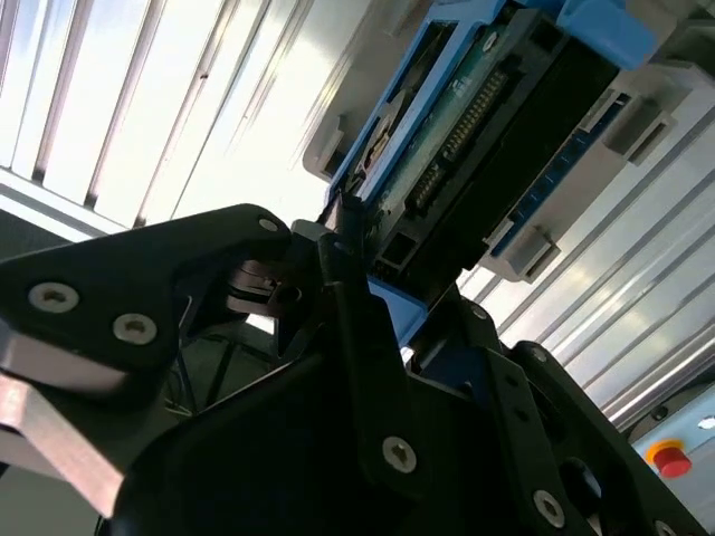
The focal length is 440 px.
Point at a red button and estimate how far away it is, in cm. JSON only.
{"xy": [671, 462], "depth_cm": 41.2}
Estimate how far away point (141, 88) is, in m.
0.305
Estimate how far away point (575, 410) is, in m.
0.107
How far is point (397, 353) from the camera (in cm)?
8.8
